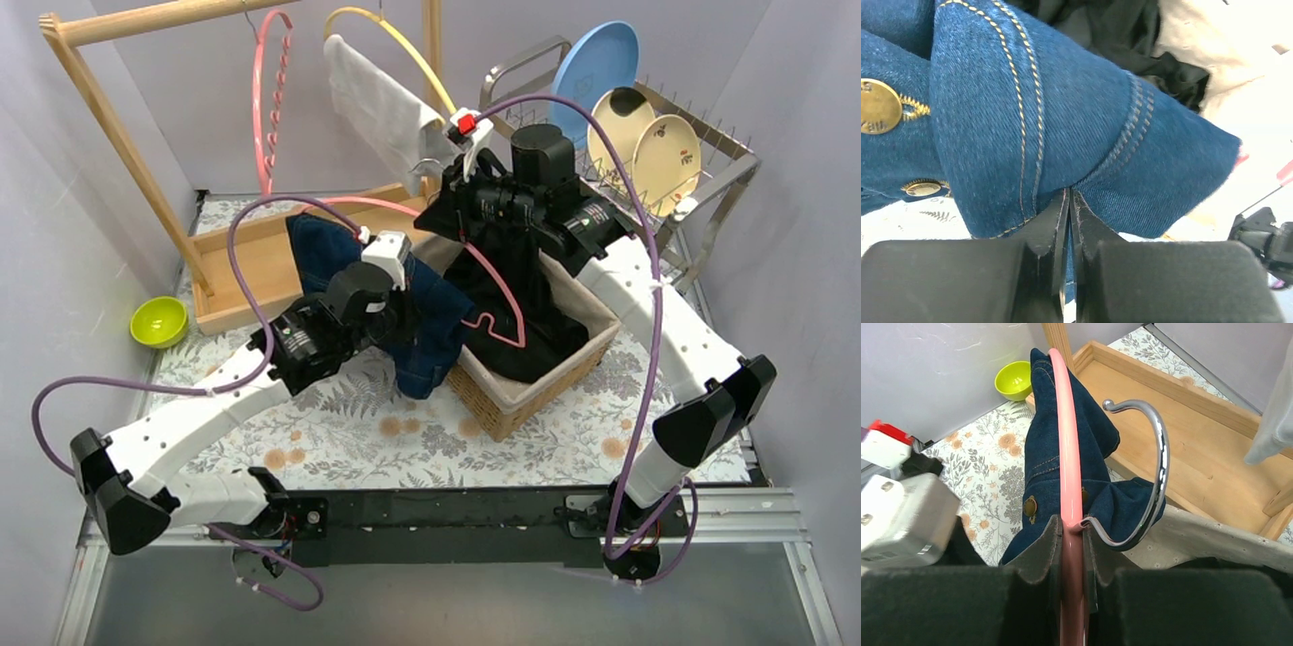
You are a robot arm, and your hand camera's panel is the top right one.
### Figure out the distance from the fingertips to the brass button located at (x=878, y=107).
Around 9.6 centimetres, I'd say.

